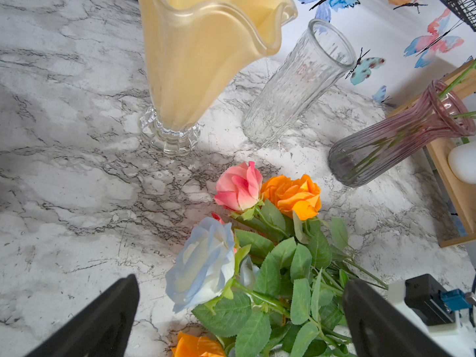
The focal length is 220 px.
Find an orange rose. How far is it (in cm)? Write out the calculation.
Location: (294, 195)
Opposite edges: (291, 180), (292, 216)
Apparent size = √((292 - 291)² + (216 - 180)²) = 36 px
Actual size ≈ 4.6 cm
Distance from the camera = focal length · actual size / apparent size = 220 · 4.6 / 36 = 28.1 cm
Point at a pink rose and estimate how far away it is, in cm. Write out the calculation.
Location: (240, 181)
Opposite edges: (233, 210), (243, 162)
Apparent size = √((243 - 233)² + (210 - 162)²) = 49 px
Actual size ≈ 5.7 cm
Distance from the camera = focal length · actual size / apparent size = 220 · 5.7 / 49 = 25.6 cm
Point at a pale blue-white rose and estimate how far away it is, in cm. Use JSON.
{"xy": [200, 273], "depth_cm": 18.0}
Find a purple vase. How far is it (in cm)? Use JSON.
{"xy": [367, 152], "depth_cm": 40.6}
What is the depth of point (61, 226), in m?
0.244
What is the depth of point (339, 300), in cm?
29.5
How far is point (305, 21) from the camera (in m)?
0.502
